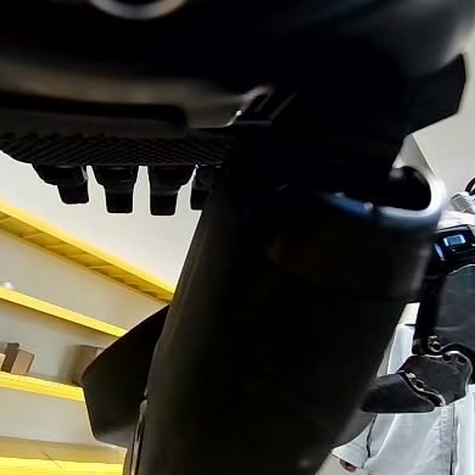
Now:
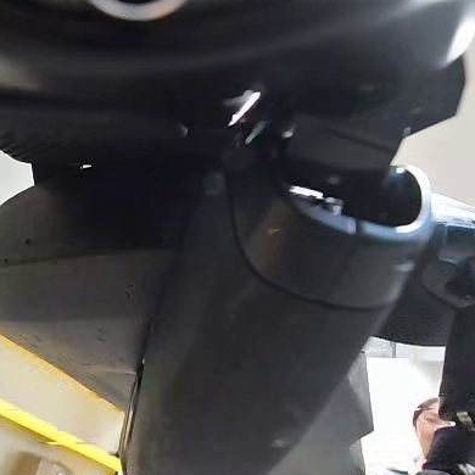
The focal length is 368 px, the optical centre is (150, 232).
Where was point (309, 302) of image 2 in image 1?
on the gripper
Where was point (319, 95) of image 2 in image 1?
on the gripper
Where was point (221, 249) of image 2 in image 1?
moved
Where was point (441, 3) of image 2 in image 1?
on the gripper
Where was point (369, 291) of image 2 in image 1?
on the gripper
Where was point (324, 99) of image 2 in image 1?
on the gripper
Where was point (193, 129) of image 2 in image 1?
on the gripper
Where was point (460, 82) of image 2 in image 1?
on the gripper
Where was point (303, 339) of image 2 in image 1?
on the gripper
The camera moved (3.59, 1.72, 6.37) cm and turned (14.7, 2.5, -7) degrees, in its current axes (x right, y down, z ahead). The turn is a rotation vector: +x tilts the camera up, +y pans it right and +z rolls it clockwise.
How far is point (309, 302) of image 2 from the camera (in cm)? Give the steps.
Same point in image 1: it moves with the camera, so can't triangulate
Estimated depth ≈ 7.2 cm
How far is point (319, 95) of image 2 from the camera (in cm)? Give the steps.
Same point in image 1: it moves with the camera, so can't triangulate
Estimated depth ≈ 6.1 cm
